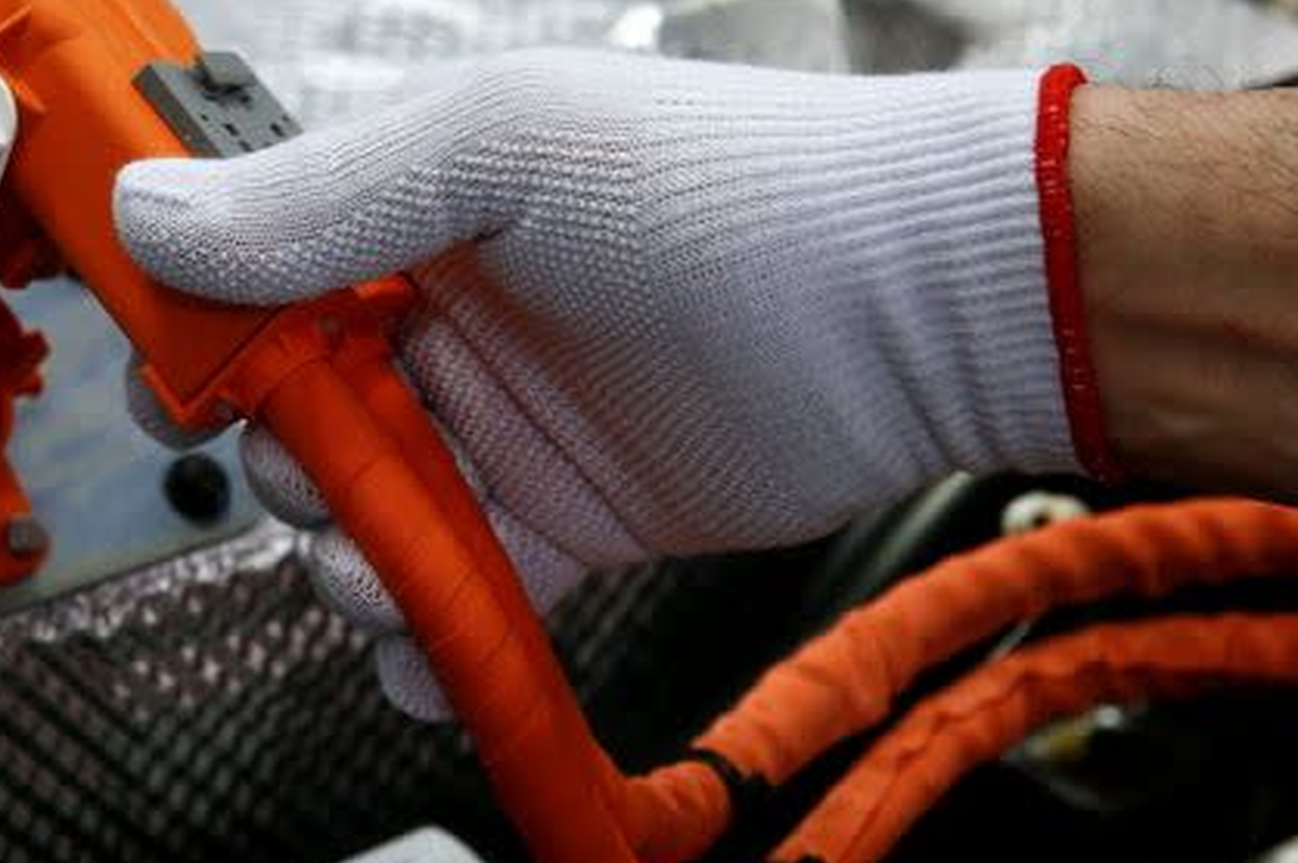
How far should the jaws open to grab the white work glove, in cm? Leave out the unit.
9.1
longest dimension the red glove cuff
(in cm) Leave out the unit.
7.5
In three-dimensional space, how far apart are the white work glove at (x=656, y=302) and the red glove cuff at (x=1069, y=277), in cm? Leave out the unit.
7.5
